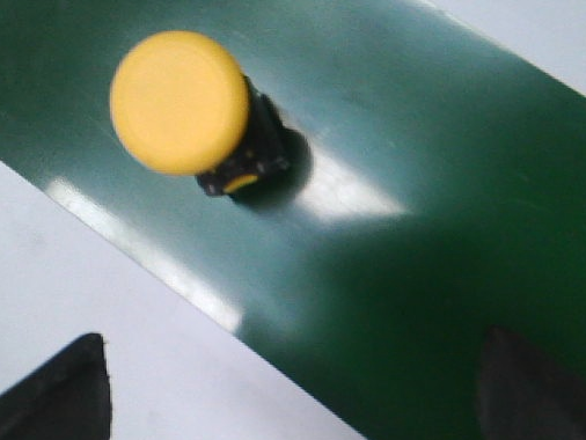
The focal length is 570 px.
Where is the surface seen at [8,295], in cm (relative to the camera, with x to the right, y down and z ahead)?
(-15.4, 4.1, 31.2)

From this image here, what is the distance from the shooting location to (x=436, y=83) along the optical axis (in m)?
0.217

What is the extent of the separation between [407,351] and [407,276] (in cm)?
2.8

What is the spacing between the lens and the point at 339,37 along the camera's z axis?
222 mm

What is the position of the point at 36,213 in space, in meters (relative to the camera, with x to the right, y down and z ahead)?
(-0.139, -0.003, 0.311)

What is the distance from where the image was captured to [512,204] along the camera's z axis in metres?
0.212

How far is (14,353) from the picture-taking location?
1.018ft

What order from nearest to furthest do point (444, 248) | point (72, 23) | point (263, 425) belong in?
point (444, 248) < point (72, 23) < point (263, 425)

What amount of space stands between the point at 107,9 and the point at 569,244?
0.202 metres

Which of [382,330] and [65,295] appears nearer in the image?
[382,330]

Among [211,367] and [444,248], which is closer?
[444,248]

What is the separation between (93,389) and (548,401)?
78 mm

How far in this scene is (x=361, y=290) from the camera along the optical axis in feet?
0.718

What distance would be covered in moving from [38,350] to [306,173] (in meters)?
0.188

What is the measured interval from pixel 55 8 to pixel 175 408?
0.199 metres

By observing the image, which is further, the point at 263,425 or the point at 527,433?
the point at 263,425

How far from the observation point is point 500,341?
105 mm

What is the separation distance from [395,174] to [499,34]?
10.9cm

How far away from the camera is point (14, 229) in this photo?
312mm

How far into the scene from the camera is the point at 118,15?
234 mm

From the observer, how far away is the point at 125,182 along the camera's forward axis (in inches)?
9.13

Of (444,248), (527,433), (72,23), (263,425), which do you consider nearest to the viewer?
(527,433)

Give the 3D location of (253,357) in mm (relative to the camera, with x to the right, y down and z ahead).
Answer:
(-21, 71, 295)
